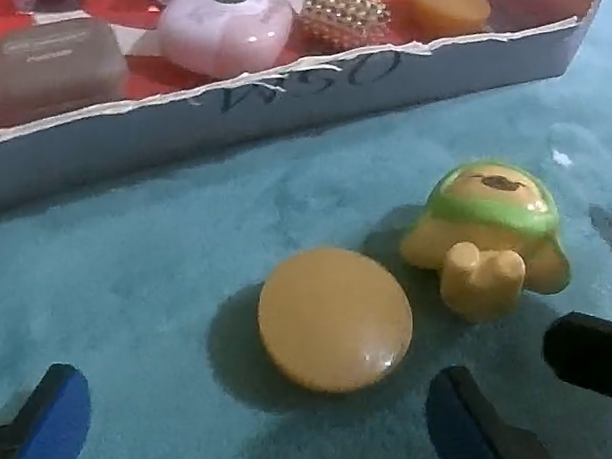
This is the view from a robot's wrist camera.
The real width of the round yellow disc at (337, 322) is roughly 3.7cm.
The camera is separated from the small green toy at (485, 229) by 12.9cm.
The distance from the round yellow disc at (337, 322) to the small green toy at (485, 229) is 4.4cm.
